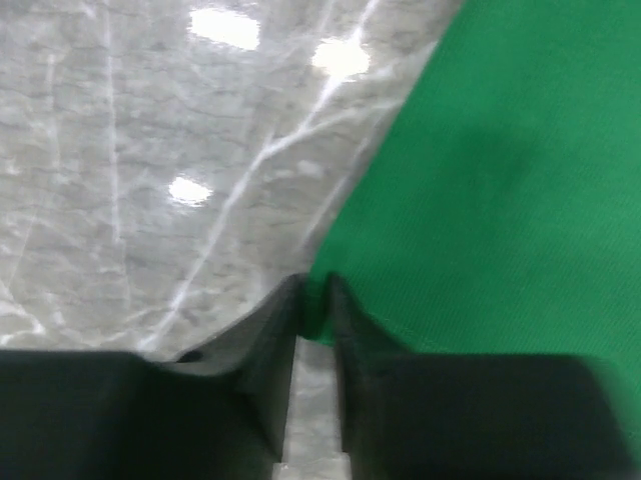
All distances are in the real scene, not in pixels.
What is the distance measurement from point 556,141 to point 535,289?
0.05m

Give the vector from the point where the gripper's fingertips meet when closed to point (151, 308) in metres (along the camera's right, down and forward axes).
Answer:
(-0.068, 0.011, 0.012)

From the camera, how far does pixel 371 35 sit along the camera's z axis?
0.12 metres

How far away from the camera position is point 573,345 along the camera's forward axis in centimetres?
14.4

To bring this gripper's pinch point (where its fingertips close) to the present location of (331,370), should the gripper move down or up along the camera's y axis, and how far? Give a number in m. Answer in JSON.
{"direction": "down", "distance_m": 0.036}

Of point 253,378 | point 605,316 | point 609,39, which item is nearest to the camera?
point 253,378

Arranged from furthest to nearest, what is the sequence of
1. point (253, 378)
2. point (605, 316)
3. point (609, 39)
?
1. point (605, 316)
2. point (609, 39)
3. point (253, 378)

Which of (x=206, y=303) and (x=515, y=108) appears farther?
(x=206, y=303)

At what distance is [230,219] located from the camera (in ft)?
0.48

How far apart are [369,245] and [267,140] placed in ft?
0.17

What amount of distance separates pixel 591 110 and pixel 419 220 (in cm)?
6.4

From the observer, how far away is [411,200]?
0.446 feet

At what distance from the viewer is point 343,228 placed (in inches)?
5.59

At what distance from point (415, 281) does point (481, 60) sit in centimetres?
7.6

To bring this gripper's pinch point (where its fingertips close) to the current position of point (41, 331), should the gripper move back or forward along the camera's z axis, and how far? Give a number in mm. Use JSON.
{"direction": "forward", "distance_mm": 21}

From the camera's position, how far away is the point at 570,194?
0.428ft

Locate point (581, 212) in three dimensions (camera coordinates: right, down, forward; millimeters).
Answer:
(86, -9, 132)

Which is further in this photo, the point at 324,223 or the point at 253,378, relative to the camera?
the point at 324,223

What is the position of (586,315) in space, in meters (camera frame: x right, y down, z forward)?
(0.094, 0.028, 0.141)

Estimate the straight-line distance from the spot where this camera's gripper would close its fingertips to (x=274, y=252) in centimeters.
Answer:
2.0

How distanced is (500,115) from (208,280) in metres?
0.12

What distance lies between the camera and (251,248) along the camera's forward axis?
15.0cm

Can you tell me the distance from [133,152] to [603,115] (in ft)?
0.53

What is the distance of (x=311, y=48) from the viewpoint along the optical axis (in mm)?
128

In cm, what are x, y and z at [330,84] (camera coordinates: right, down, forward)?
(0.1, -5.1, 13.1)

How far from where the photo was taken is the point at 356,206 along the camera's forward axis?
140 millimetres

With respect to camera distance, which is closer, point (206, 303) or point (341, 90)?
point (341, 90)
